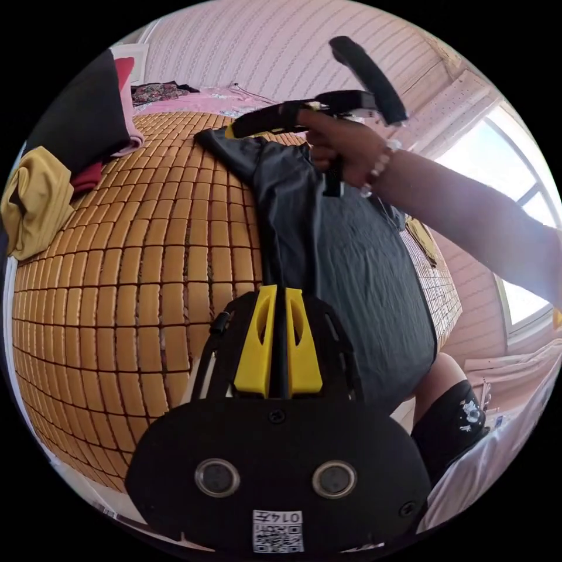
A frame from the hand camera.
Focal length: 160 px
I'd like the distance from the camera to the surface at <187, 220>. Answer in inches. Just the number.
6.0
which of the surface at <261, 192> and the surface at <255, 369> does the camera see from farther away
surface at <261, 192>
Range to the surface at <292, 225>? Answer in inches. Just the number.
8.5
